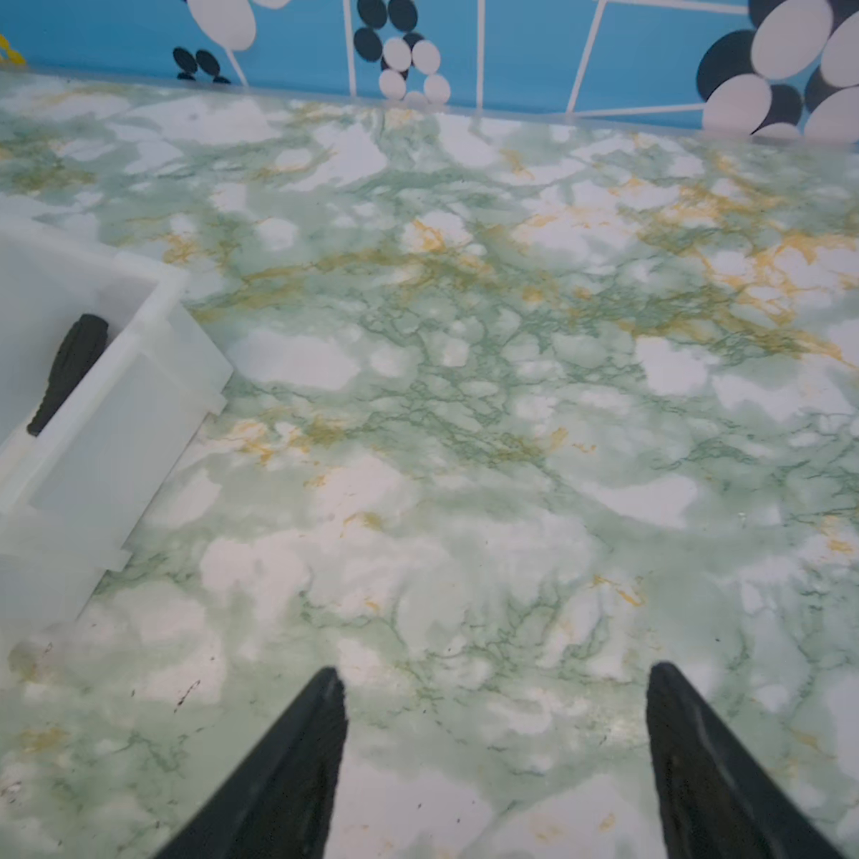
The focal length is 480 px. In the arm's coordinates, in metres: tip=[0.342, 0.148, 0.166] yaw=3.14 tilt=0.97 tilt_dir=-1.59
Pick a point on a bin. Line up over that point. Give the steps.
Bin: pixel (102, 459)
Where the gripper would land: (469, 693)
Gap right in the picture ≈ -0.169 m
Gap up in the picture ≈ 0.089 m
Picture right, in the arm's axes = (cos(yaw), sin(yaw)) = (cos(3.14), sin(3.14)) = (-1.000, 0.002)
Picture up, in the arm's axes = (-sin(yaw), cos(yaw)) = (-0.002, -1.000)
Move = gap right × picture right + gap up × picture up = -0.169 × (-1.000, 0.002) + 0.089 × (-0.002, -1.000) = (0.169, -0.089) m
Target = tip + move = (0.342, 0.148) + (0.169, -0.089) = (0.511, 0.059) m
Distance to move = √(0.169² + (-0.089)²) = 0.191 m
Lined up before the move (within 0.02 m)? 0.191 ≥ 0.02, so no
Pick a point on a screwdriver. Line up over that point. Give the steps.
Screwdriver: pixel (73, 363)
Where the gripper would land: (469, 693)
Gap right in the picture ≈ -0.233 m
Gap up in the picture ≈ 0.161 m
Picture right, in the arm's axes = (cos(yaw), sin(yaw)) = (cos(3.14), sin(3.14)) = (-1.000, 0.002)
Picture up, in the arm's axes = (-sin(yaw), cos(yaw)) = (-0.002, -1.000)
Move = gap right × picture right + gap up × picture up = -0.233 × (-1.000, 0.002) + 0.161 × (-0.002, -1.000) = (0.233, -0.161) m
Target = tip + move = (0.342, 0.148) + (0.233, -0.161) = (0.575, -0.013) m
Distance to move = √(0.233² + (-0.161)²) = 0.283 m
Lined up before the move (within 0.02 m)? 0.283 ≥ 0.02, so no
